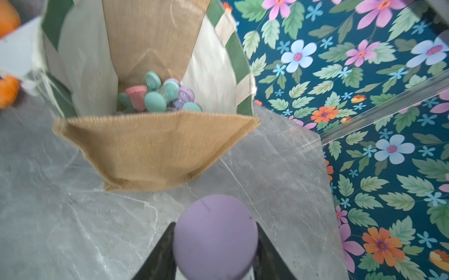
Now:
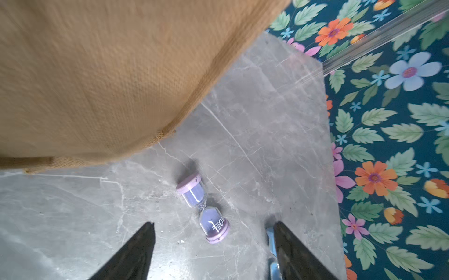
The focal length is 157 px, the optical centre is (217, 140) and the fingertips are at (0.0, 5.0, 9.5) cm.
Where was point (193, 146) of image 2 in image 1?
[210, 189]
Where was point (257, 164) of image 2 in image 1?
[261, 213]
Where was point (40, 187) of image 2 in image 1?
[109, 202]
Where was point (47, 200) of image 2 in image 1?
[111, 212]
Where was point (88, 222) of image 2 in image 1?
[131, 234]
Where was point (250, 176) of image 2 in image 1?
[254, 221]
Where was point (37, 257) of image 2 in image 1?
[96, 253]
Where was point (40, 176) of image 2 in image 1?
[111, 194]
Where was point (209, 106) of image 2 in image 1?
[225, 160]
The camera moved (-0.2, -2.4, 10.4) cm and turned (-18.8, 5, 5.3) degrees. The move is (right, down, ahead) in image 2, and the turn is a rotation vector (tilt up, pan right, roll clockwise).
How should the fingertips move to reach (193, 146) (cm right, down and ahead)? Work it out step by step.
Same point in image 1: (210, 189)
Lens distortion: small
With the camera's turn undone = (210, 189) rotated by (18.8, -5, -5.3) degrees = (199, 137)
Shift in y = 137 - 146 = -9 px, too small to triangulate
Depth by eye ≈ 28.8 cm
Right of the camera = (x - centre x) × depth / focal length = (193 - 217) × 28.8 / 157 = -4.4 cm
Down from the camera = (y - centre y) × depth / focal length = (146 - 140) × 28.8 / 157 = 1.1 cm
From the fingertips = (right, down, depth) - fingertips = (-4.4, 1.1, 28.8) - (0.0, 5.0, 9.5) = (-4.4, -3.9, 19.3) cm
Would the fingertips close on that exact spot? no
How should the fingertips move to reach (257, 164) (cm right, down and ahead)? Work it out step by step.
Same point in image 1: (261, 213)
Lens distortion: small, but non-square pixels can throw off triangulation
Depth by eye ≈ 34.5 cm
Right of the camera ≈ 8.7 cm
Down from the camera ≈ 5.0 cm
From the fingertips = (right, down, depth) - fingertips = (8.7, 5.0, 34.5) - (0.0, 5.0, 9.5) = (8.7, 0.0, 25.0) cm
Would the fingertips close on that exact spot? no
